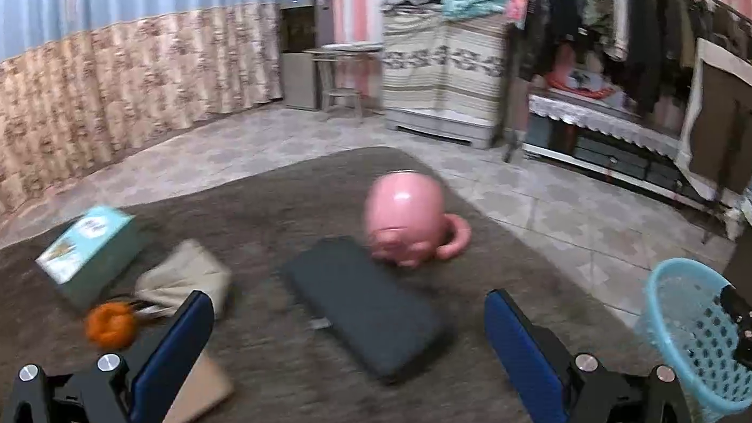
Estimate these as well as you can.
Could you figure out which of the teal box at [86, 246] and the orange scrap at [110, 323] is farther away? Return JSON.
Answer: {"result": "teal box"}
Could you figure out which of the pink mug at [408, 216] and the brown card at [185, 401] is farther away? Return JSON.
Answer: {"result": "pink mug"}
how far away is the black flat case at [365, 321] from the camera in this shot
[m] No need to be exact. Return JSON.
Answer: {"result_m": 0.24}
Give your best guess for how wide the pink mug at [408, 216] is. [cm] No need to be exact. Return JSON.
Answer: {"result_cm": 8}
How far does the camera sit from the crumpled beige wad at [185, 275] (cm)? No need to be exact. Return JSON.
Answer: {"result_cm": 28}
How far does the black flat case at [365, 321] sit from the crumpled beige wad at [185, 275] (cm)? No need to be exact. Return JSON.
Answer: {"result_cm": 17}
